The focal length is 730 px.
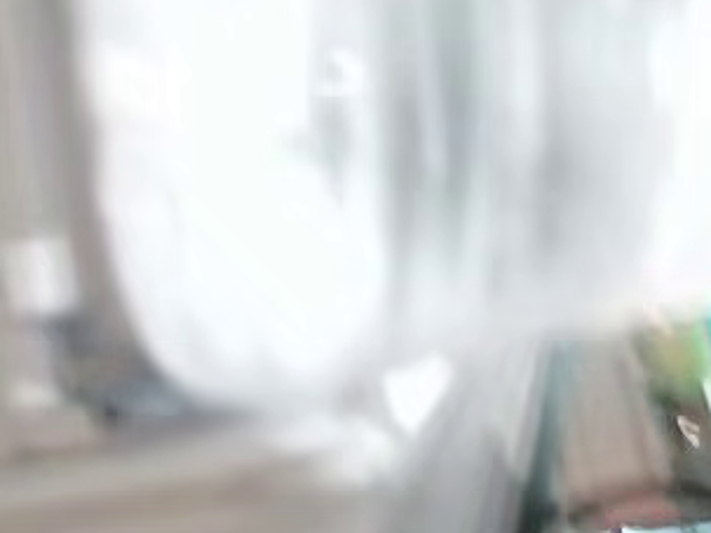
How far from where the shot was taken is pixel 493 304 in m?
0.117

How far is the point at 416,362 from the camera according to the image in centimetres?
11.6

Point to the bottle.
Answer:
[402, 59]

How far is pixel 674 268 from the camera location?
0.112 m

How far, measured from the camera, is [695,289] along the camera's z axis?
108mm
